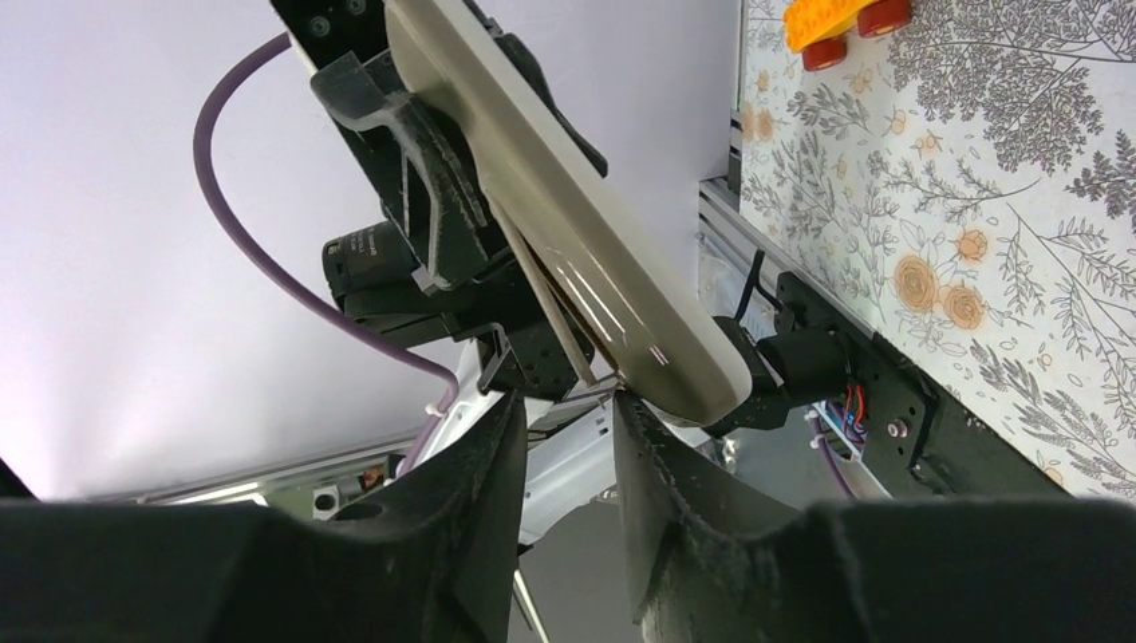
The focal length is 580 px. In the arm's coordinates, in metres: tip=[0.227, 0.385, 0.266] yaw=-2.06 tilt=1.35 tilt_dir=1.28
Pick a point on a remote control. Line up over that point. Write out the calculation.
Remote control: pixel (576, 227)
Going straight down, the gripper lands: right of the image
Offset right in the image ~ -0.023 m
Offset up in the image ~ 0.040 m
Image right, in the arm's axes = (cos(yaw), sin(yaw)) = (cos(-2.06), sin(-2.06)) = (-0.470, -0.883)
Image up, in the arm's axes = (-sin(yaw), cos(yaw)) = (0.883, -0.470)
Move = offset right * image right + offset up * image up = -0.023 * (-0.470, -0.883) + 0.040 * (0.883, -0.470) = (0.046, 0.002) m
Target = tip + move = (0.227, 0.385) + (0.046, 0.002) = (0.273, 0.387) m
Distance to move = sqrt(0.046**2 + 0.002**2) = 0.046 m
Already lined up (within 0.02 m)? 0.046 >= 0.02, so no
